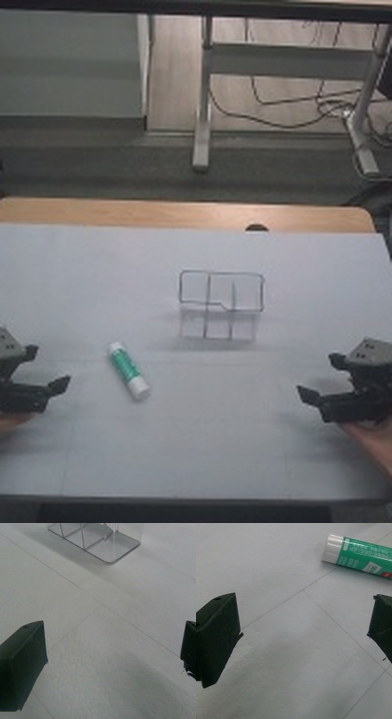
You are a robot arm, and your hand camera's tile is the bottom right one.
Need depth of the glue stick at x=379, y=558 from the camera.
6.1 inches
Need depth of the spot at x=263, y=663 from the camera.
5.0 inches
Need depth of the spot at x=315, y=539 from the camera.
7.6 inches
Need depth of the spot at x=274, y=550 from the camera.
7.1 inches
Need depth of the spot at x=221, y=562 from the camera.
6.6 inches
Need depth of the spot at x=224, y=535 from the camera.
7.3 inches
